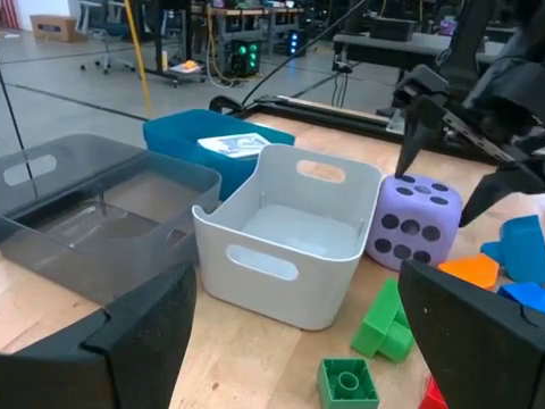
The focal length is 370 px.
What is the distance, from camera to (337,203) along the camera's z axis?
1.484 feet

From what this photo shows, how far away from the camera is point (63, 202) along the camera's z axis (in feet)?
1.328

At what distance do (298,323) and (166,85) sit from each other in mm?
4355

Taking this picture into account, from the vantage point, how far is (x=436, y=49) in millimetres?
1009

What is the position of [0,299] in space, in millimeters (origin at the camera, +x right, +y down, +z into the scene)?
(-228, 80, 298)

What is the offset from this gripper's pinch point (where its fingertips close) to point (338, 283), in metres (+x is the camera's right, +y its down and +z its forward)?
(0.042, 0.039, 0.166)

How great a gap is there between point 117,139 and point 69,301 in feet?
8.881

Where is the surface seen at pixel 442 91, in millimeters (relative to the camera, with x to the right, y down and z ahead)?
(160, -107, 352)

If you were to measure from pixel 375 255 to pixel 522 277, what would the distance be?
0.478 ft

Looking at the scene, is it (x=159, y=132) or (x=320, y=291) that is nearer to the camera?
(x=320, y=291)

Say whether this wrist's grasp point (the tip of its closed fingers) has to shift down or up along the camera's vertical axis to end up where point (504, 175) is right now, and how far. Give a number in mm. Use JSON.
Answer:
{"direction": "up", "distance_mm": 48}

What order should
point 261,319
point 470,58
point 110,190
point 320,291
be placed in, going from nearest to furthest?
1. point 320,291
2. point 261,319
3. point 110,190
4. point 470,58

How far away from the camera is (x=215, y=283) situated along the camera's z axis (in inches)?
12.40

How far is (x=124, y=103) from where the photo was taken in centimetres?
349.0

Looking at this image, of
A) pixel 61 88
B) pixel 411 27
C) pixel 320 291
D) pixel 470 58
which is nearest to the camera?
pixel 320 291

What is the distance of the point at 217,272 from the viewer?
1.004 feet

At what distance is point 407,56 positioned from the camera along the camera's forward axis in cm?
104.7

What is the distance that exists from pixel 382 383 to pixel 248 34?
522.4cm

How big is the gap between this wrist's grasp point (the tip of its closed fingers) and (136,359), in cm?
5.4

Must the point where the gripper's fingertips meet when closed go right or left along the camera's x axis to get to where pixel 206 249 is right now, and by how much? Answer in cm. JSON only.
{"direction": "left", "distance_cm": 6.1}

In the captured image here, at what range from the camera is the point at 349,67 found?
1195 mm

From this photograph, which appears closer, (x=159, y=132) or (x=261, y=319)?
(x=261, y=319)

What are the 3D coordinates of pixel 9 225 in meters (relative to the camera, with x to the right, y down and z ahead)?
(-0.224, 0.018, 0.303)

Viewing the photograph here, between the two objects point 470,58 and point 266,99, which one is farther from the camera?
point 266,99

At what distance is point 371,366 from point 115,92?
4082 mm

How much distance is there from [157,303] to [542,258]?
40.4 centimetres

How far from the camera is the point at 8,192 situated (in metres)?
0.348
